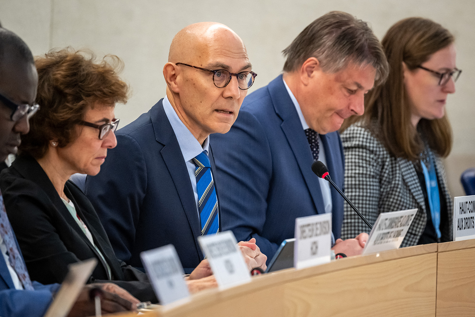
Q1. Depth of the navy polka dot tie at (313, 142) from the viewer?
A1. 185.8 centimeters

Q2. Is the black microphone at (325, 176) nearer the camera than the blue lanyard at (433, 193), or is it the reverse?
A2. the black microphone

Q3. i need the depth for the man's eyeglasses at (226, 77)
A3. 155.5 centimeters

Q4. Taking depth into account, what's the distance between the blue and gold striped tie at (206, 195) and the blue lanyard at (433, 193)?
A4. 81.5 centimeters

